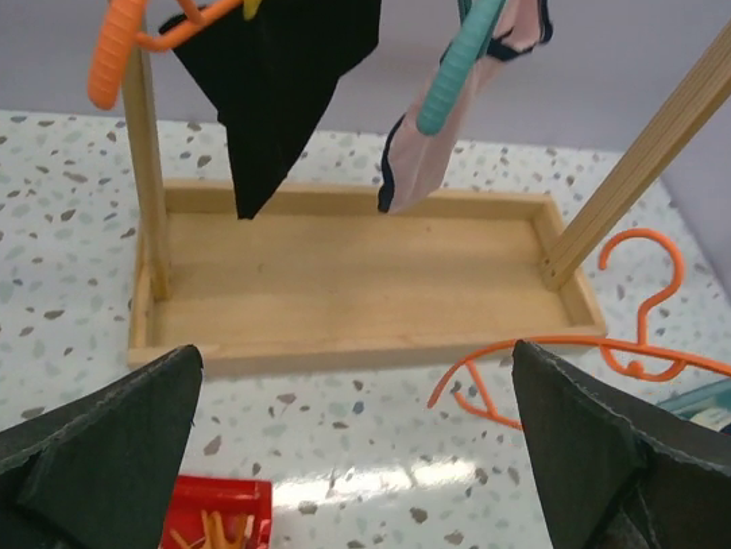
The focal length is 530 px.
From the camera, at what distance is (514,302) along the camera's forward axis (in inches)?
28.22

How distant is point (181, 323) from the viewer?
0.594 meters

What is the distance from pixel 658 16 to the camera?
0.728m

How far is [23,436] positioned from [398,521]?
1.680 ft

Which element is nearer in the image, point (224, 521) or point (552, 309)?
point (224, 521)

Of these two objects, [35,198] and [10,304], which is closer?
[10,304]

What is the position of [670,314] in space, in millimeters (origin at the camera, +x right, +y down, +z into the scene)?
(467, 62, 780)

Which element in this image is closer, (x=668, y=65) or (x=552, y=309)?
(x=552, y=309)

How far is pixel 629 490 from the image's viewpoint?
0.267ft

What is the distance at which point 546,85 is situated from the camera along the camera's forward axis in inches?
31.89

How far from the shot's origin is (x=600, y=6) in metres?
0.702

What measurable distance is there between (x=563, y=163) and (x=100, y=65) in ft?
2.733

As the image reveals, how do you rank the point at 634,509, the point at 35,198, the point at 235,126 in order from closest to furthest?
the point at 634,509 → the point at 235,126 → the point at 35,198

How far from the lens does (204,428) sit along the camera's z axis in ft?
1.795

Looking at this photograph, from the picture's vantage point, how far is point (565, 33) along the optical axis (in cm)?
73.1

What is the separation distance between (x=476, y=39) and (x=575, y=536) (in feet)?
0.771

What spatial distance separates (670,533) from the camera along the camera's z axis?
2.74 inches

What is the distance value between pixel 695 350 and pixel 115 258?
0.803 meters

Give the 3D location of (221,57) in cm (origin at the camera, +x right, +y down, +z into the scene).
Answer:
(-8.8, -13.4, 32.4)

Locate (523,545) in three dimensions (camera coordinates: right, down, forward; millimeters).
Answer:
(169, 289, 554)

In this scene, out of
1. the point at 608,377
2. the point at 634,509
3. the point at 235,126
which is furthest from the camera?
the point at 608,377

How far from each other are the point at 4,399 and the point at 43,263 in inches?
6.19

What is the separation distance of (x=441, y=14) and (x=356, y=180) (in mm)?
252
